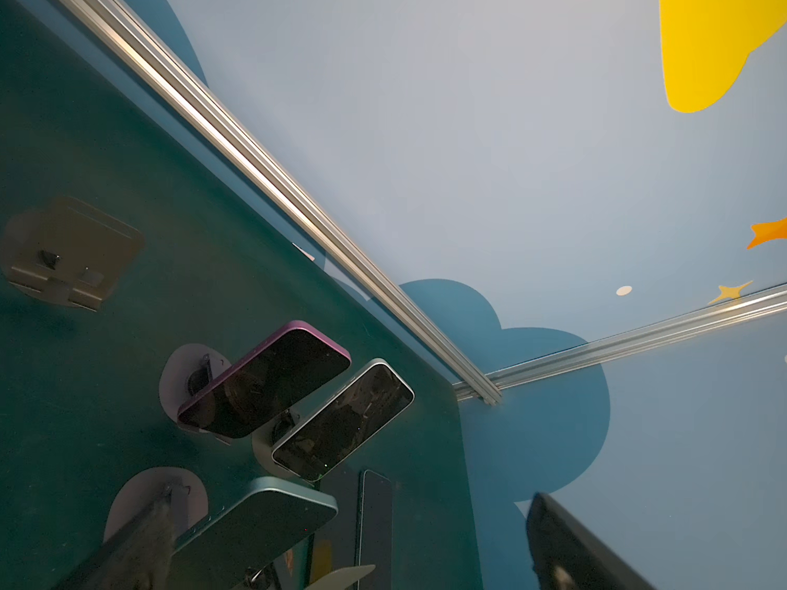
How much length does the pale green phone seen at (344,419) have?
approx. 14.2 centimetres
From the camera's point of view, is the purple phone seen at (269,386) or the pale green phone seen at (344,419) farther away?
the pale green phone
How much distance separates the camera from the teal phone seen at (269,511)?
approx. 19.9 centimetres
